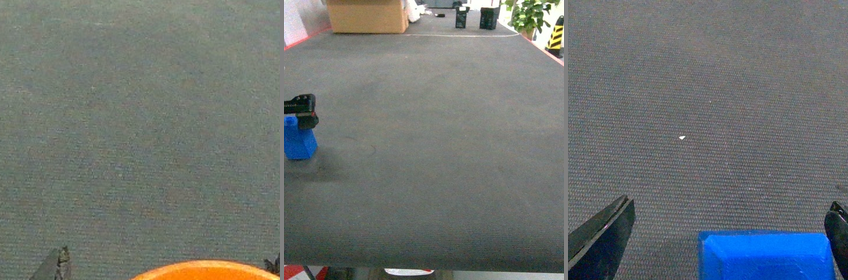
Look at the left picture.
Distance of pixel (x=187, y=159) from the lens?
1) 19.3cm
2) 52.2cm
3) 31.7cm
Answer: 3)
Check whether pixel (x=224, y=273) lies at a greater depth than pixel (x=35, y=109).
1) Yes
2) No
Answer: 2)
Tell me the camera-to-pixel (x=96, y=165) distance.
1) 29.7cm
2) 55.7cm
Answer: 1)
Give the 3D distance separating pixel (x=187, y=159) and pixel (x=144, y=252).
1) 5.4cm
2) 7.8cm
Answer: 2)
